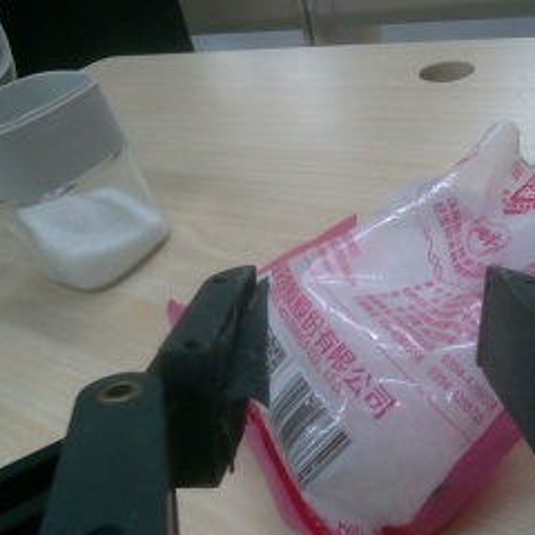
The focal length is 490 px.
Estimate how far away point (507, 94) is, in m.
0.382
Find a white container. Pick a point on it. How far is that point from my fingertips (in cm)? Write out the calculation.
Where the fingertips would meet: at (363, 296), depth ~ 11.2 cm
White container: at (32, 139), depth ~ 22.6 cm
Ahead = object depth - fingertip depth = 22.6 - 11.2 = 11.4 cm
Right of the fingertips ~ -14.6 cm
Down from the fingertips ~ -6.7 cm
Distance = sqrt(ahead**2 + right**2 + down**2) = sqrt(11.4**2 + (-14.6)**2 + (-6.7)**2) = 19.7 cm
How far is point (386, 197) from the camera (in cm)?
30.5
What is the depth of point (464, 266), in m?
0.175
